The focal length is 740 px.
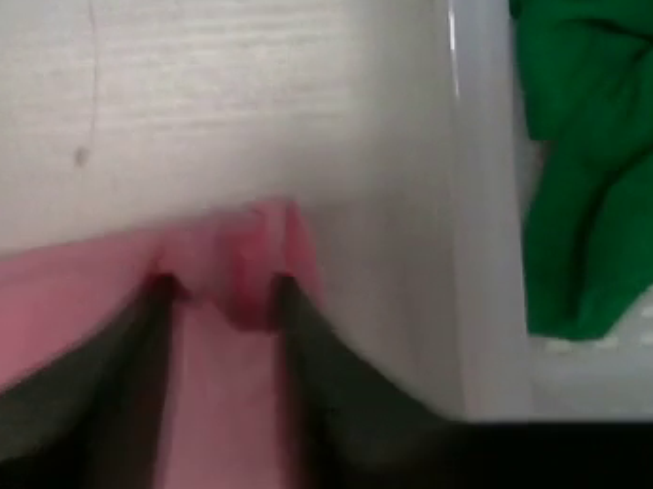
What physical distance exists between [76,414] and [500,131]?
99 millimetres

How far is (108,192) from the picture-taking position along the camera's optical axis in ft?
0.817

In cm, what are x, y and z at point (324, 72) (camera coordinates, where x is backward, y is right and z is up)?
(-24.7, -0.1, 5.7)

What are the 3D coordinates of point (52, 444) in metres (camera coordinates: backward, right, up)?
(-0.067, -0.025, -0.018)

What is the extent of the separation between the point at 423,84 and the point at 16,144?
0.459 ft

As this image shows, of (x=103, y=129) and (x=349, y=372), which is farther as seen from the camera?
(x=103, y=129)

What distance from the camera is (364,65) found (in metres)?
0.247

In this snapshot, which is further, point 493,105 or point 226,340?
point 226,340

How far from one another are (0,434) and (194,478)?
19.3 centimetres

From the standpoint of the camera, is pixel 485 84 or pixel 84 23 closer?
pixel 485 84

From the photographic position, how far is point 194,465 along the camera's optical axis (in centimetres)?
25.1

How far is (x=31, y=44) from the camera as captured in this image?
24.0 cm

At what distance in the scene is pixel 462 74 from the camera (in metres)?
0.145

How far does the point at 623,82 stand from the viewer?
0.222 meters

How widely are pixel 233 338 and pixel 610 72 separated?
140 millimetres

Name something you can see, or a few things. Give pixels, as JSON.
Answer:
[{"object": "pink shirt", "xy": [247, 243]}]

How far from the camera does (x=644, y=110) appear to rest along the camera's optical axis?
0.222 metres

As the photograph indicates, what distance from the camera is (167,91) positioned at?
0.804 feet
